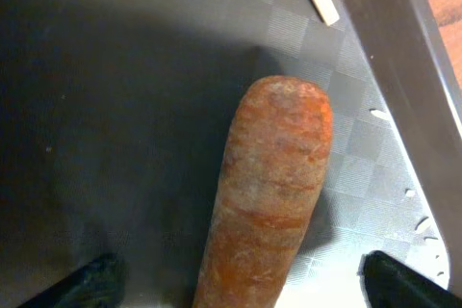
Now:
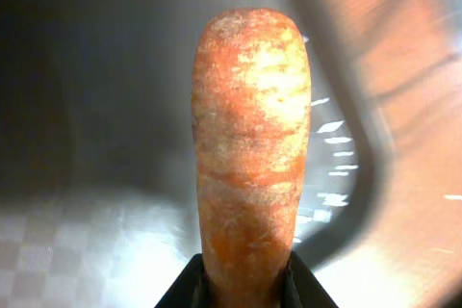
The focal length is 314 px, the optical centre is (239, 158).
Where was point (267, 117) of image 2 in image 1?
moved
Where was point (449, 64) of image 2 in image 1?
out of view
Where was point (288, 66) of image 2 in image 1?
moved
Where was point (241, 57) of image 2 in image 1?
moved
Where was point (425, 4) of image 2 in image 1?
out of view
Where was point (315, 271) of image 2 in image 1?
out of view
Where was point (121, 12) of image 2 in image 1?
[137, 81]
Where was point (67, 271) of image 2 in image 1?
out of view
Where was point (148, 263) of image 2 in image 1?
out of view
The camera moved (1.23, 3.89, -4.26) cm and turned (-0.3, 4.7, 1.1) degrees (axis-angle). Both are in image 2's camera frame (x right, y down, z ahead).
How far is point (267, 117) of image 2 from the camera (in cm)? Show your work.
In image 1: it moved, so can't triangulate
Depth ≈ 5.9 cm
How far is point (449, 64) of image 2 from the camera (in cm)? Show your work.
In image 1: out of view, so can't triangulate
Depth ≈ 18.2 cm
